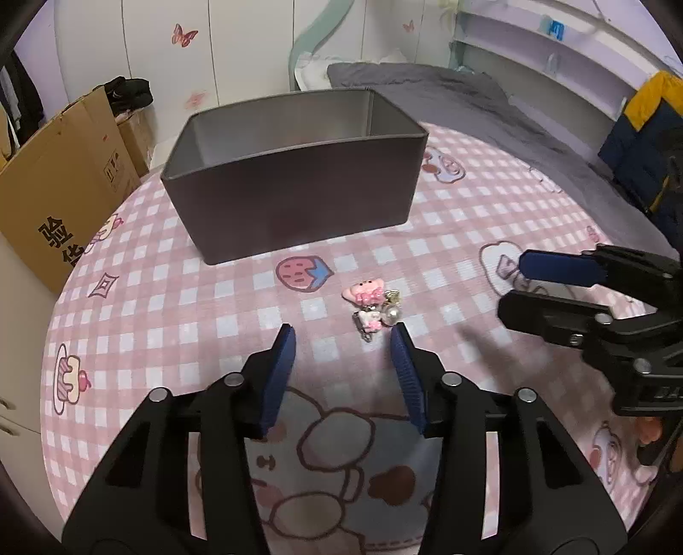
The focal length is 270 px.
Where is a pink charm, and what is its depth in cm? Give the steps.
Location: (366, 293)
Edge pixels: (342, 296), (383, 290)
Apparent span = sqrt((383 - 342)^2 + (296 - 290)^2) = 41 px
Real span: about 2.2 cm
Distance from the camera = focal length * real span / apparent span = 270 * 2.2 / 41 = 14.5 cm
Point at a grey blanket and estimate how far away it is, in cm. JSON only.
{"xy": [465, 103], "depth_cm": 90.9}
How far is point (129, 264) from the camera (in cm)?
14.6
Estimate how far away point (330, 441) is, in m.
0.095
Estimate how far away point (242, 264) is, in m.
0.151
